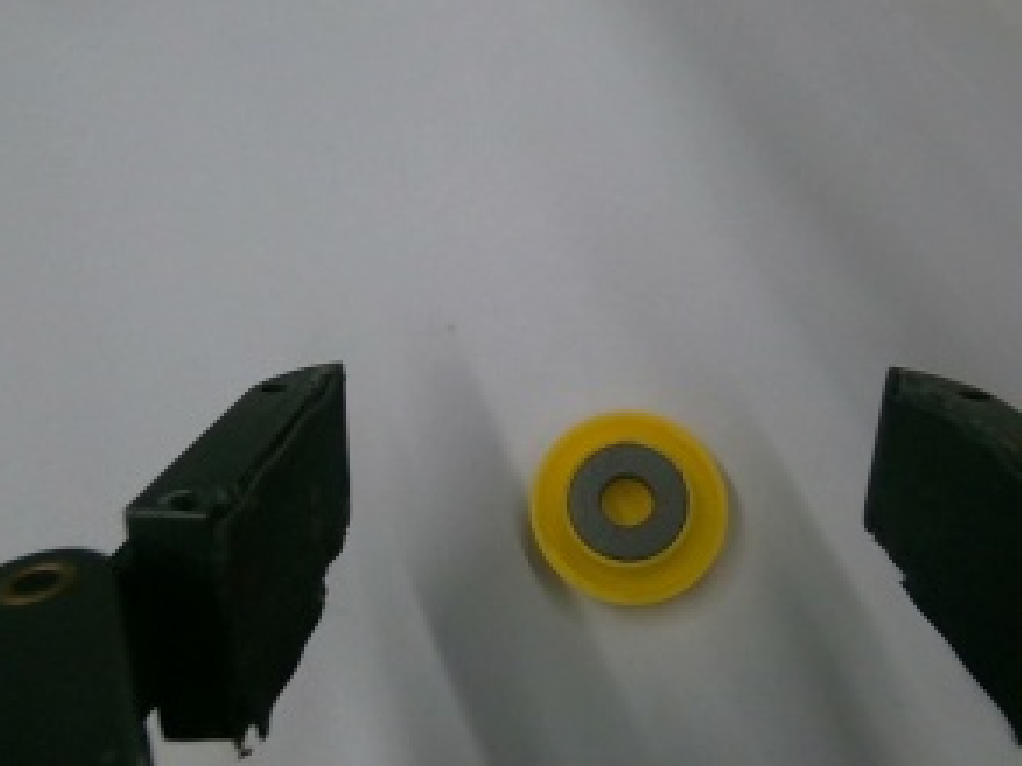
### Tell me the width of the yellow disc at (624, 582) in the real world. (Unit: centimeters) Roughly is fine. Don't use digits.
Three centimetres.

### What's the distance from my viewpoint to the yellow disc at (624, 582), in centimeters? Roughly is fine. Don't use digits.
Eleven centimetres.

